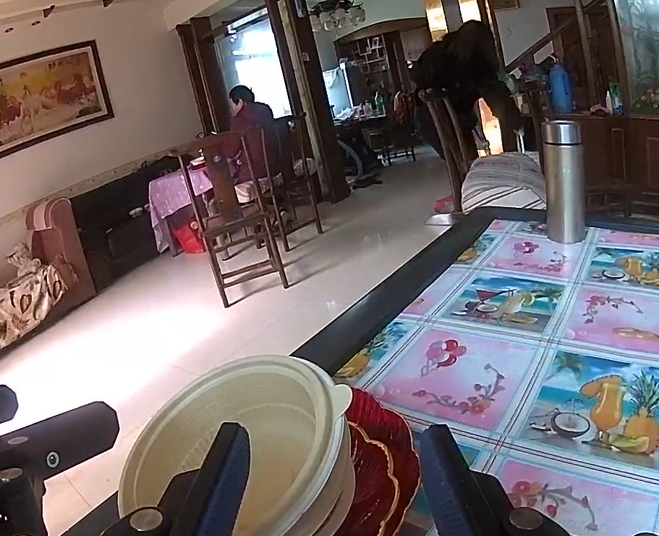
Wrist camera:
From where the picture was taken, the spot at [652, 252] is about 0.54 meters away.
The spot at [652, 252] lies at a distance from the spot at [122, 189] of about 4.54 meters.
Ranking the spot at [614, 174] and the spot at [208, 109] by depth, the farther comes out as the spot at [208, 109].
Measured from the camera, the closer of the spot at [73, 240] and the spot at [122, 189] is the spot at [73, 240].
